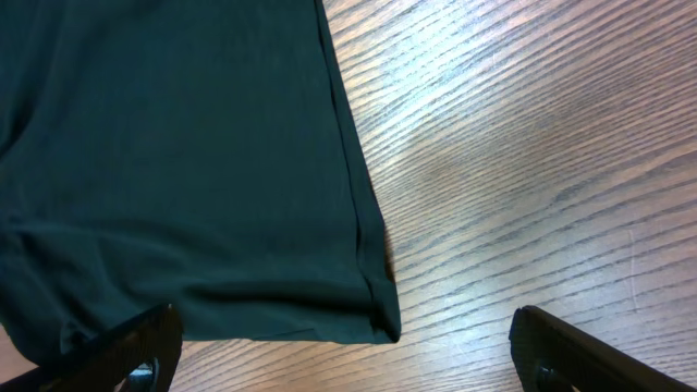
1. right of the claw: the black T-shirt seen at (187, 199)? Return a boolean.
False
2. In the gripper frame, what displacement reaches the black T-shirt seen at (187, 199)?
13.6 cm left, 5.8 cm down and 19.9 cm forward
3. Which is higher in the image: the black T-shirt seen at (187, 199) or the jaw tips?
The black T-shirt seen at (187, 199)
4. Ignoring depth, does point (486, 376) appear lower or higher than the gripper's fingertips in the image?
Lower
